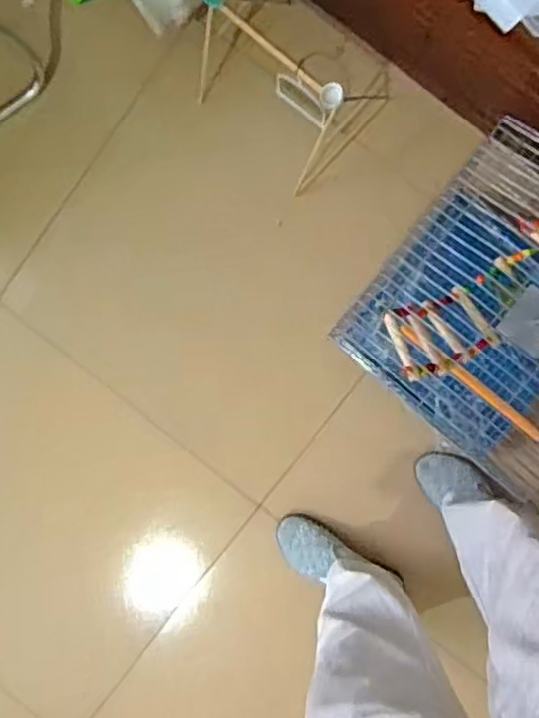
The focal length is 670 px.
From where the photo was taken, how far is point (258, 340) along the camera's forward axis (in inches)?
48.30

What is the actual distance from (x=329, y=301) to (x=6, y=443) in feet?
2.20

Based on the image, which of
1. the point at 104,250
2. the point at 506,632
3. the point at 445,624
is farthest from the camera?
the point at 104,250

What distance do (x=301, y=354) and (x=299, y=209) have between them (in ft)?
0.82

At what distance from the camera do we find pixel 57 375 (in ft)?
4.21

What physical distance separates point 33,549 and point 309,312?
0.72 m

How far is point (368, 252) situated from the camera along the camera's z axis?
121.2 cm

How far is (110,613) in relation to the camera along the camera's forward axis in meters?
1.28

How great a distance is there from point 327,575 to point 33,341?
0.68 metres

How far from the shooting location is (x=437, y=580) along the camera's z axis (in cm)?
114.3

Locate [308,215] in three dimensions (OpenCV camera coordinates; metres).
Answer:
(0.068, -0.242, 1.184)

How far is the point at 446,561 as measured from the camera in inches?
44.80

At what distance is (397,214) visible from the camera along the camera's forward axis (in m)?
1.20

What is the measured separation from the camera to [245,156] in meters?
1.17

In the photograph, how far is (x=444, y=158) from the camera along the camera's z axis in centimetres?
116.5

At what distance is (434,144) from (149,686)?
3.705ft

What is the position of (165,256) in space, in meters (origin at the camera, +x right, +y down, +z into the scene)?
(-0.185, -0.179, 1.233)

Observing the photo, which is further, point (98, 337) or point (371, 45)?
point (98, 337)

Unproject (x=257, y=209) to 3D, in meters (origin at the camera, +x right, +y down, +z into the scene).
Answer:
(-0.019, -0.251, 1.179)

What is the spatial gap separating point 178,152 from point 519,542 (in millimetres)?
827

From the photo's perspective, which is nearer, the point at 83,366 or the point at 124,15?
the point at 124,15

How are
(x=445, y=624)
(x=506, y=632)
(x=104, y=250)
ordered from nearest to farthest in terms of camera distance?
(x=506, y=632), (x=445, y=624), (x=104, y=250)

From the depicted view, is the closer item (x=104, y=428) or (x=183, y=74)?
(x=183, y=74)
